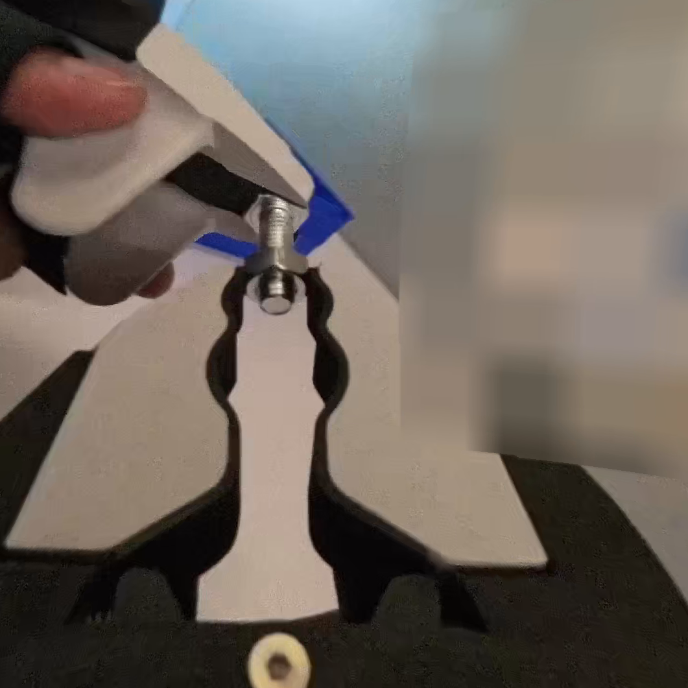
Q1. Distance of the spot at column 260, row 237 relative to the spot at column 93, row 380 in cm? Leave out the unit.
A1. 7.2

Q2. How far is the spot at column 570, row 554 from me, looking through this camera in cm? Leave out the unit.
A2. 6.8

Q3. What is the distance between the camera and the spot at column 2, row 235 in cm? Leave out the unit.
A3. 13.7

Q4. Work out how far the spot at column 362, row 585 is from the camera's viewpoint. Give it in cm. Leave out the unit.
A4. 7.8

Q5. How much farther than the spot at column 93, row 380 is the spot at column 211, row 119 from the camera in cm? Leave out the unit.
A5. 4.1

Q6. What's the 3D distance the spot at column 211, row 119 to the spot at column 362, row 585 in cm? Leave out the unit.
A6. 10.6

